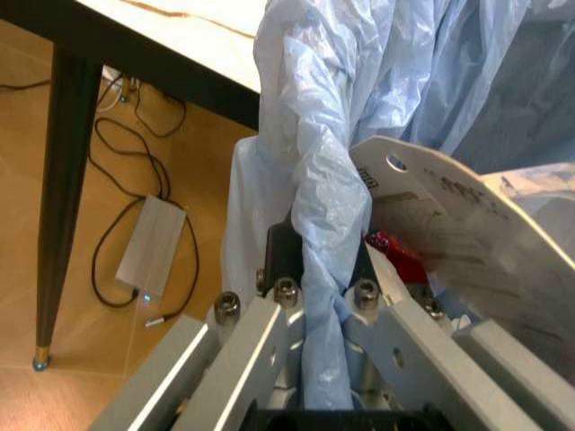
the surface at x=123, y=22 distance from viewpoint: 22.7 cm
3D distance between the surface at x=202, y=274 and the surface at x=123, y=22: 83.6 cm
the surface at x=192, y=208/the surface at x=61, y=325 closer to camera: The surface at x=61, y=325
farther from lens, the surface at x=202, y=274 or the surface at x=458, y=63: The surface at x=202, y=274
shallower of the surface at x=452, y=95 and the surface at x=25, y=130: The surface at x=452, y=95
